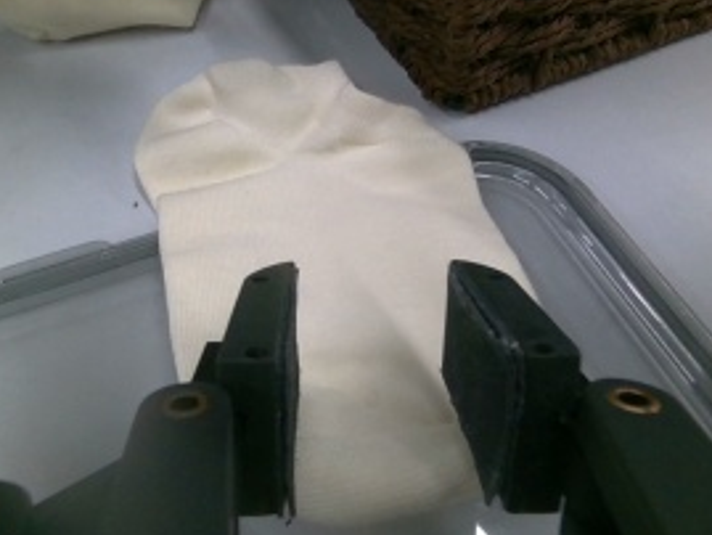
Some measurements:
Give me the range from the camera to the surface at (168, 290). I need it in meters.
0.137 m

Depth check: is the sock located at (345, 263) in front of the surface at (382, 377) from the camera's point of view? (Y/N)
N

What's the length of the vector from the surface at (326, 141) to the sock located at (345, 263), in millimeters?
43 mm

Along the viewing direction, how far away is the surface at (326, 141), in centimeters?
16.2 cm

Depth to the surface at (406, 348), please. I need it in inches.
4.4 in

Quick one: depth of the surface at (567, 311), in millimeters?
144 mm

